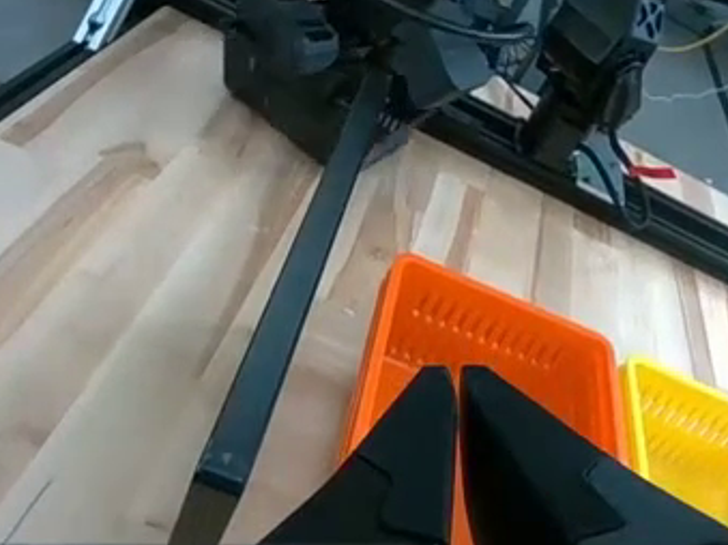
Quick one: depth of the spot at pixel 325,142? 52.9 centimeters
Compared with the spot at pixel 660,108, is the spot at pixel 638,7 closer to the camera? yes
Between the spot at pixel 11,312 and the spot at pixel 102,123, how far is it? 17.2 centimeters
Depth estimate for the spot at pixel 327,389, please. 33.8 centimeters
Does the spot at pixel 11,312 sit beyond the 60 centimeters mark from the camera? no
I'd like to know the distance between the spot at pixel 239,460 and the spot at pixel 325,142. 40.5 centimeters
